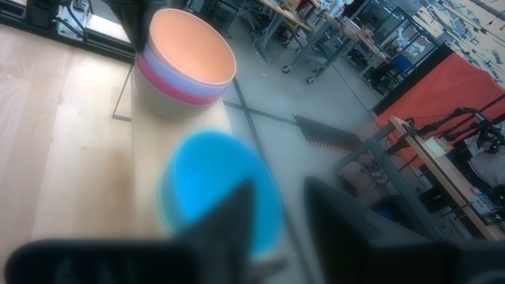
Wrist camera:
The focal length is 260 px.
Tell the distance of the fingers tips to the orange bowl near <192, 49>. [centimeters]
39.4 cm
